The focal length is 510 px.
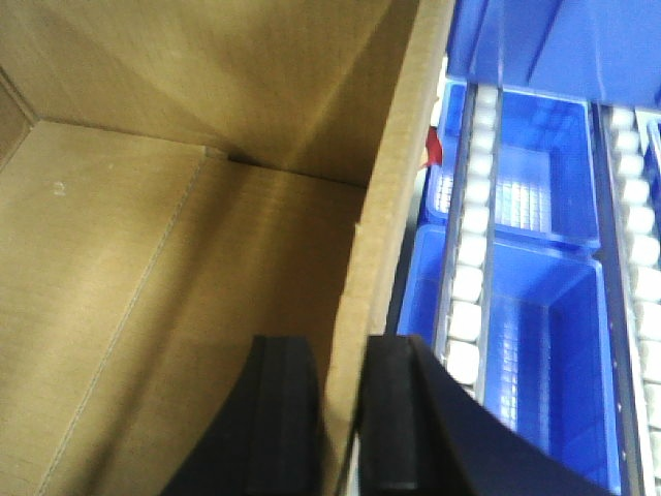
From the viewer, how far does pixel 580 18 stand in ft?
1.54

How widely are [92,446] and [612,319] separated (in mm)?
403

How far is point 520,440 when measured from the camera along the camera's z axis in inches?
2.98

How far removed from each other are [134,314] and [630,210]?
0.45 metres

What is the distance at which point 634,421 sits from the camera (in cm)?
38.3

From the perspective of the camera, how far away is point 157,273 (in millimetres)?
326

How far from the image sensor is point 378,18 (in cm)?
21.9

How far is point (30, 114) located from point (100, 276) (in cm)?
16.6

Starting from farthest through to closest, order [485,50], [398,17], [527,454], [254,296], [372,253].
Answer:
[485,50] → [254,296] → [398,17] → [372,253] → [527,454]

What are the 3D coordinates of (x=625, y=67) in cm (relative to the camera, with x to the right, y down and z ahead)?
(29.5, -16.4, 51.4)

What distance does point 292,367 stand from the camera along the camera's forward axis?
0.10 metres

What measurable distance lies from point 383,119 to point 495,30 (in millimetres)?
282

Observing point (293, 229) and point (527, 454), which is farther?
point (293, 229)

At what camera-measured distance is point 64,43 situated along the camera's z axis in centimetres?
29.5

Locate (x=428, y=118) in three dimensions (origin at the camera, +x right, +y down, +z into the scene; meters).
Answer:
(0.030, -0.034, 0.156)

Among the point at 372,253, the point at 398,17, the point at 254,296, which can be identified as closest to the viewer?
the point at 372,253

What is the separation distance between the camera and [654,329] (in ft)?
1.33

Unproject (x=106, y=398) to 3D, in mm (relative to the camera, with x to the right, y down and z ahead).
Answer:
(-123, 92, 286)

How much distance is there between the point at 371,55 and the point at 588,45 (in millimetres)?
368

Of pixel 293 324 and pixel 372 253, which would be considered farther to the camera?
pixel 293 324

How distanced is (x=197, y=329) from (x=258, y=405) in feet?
0.71

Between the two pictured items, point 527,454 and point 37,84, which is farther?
point 37,84

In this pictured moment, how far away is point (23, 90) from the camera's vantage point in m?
0.36
